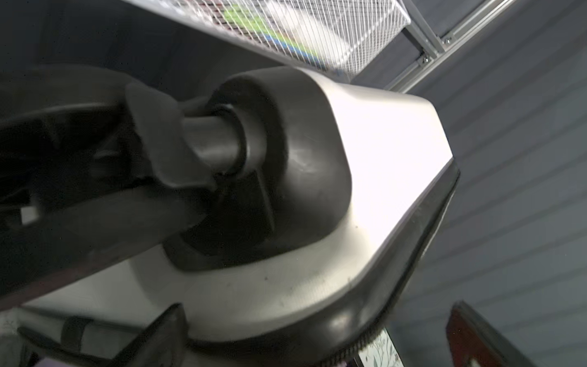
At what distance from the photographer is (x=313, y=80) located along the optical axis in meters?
0.122

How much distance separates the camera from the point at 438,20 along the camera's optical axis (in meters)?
0.538

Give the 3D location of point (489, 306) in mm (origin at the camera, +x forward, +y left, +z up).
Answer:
(612, -442, -258)

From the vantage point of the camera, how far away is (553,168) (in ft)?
1.678

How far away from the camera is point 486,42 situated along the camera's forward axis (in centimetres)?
56.5

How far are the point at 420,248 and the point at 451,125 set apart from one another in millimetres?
594

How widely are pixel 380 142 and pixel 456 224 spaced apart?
2.008 feet

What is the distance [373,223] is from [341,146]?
3.9 centimetres

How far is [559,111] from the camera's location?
49.6 cm

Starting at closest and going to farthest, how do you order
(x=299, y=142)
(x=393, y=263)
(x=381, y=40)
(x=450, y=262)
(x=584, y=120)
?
(x=299, y=142), (x=393, y=263), (x=381, y=40), (x=584, y=120), (x=450, y=262)

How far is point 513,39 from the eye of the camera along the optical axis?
20.94 inches

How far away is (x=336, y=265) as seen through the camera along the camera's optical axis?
0.116 metres

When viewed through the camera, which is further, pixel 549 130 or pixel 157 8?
pixel 549 130

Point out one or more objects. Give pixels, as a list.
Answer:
- black wheel [6,142]

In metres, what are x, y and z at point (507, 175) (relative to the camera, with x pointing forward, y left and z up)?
(0.564, -0.465, 0.016)

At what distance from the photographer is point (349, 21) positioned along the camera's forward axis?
0.259m

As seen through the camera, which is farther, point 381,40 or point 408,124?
point 381,40

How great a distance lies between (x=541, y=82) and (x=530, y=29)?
0.109 metres
